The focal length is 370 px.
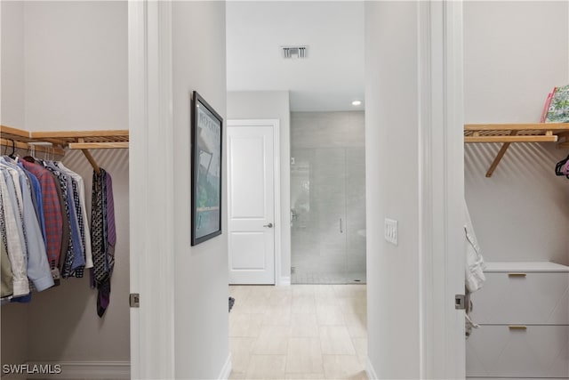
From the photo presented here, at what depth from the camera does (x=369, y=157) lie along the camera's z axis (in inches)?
91.3

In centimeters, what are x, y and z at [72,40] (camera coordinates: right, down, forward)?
(-139, -98, 242)

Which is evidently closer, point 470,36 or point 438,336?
point 438,336

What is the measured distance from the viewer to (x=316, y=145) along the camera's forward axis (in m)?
5.89

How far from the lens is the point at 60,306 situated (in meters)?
2.42

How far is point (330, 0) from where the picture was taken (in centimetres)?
272

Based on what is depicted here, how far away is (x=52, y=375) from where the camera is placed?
2385 mm

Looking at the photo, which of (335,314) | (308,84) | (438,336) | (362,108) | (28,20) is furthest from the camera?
(362,108)

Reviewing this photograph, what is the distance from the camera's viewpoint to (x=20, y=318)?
235 centimetres

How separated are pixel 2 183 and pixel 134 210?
889 millimetres

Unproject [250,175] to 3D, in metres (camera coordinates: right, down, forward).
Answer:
(-0.47, -0.20, 5.09)

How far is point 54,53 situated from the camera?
2.41 meters

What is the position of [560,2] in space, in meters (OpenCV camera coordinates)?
(1.59, -1.08, 2.13)

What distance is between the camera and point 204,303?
6.38ft

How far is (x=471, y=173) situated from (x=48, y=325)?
111 inches

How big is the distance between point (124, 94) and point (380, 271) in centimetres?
195

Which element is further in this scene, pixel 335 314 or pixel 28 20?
pixel 335 314

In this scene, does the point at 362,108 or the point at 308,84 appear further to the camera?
the point at 362,108

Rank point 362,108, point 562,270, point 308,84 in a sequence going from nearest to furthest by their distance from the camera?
point 562,270, point 308,84, point 362,108

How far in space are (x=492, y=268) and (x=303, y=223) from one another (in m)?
3.93

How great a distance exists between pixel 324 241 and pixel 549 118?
4.06m

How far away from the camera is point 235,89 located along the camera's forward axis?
16.3ft

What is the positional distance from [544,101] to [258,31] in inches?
86.8
